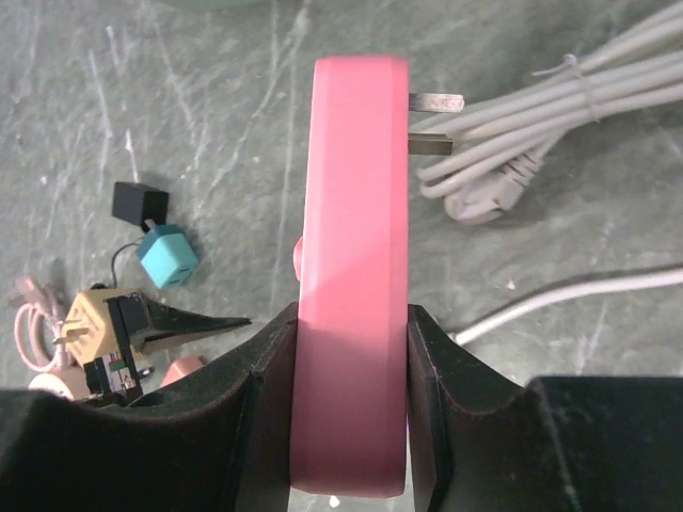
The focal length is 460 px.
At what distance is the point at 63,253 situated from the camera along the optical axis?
56.5cm

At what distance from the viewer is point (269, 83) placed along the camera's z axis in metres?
0.37

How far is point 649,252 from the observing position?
227mm

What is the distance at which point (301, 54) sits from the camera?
0.35 metres

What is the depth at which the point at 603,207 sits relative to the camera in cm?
23.9

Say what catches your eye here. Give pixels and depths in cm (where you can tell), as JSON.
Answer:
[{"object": "table", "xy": [663, 214], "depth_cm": 22.3}, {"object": "coiled white cable", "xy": [598, 95]}]

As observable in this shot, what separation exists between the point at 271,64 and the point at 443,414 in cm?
35.2

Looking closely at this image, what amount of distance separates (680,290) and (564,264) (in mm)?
57

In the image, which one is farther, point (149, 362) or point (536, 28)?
point (149, 362)

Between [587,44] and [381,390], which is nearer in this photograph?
[381,390]

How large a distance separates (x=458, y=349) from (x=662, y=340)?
0.19m

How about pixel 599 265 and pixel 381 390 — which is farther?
pixel 599 265

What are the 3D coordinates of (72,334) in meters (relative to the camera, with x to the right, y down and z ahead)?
(-0.236, 0.069, 0.423)

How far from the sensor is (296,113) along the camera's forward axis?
35.5 cm

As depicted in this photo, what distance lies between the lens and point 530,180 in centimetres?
25.9

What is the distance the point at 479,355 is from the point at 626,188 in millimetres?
127

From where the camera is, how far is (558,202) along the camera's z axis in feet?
0.82

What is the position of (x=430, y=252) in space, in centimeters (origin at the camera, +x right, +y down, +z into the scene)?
(5.8, -0.2, 29.8)
